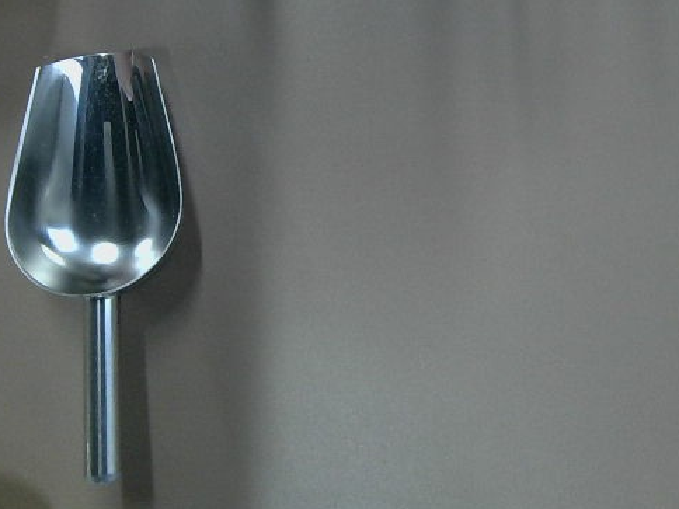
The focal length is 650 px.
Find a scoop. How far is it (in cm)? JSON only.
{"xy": [93, 209], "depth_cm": 36.7}
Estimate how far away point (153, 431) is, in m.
0.387
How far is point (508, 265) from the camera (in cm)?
38.9
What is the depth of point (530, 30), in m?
0.395
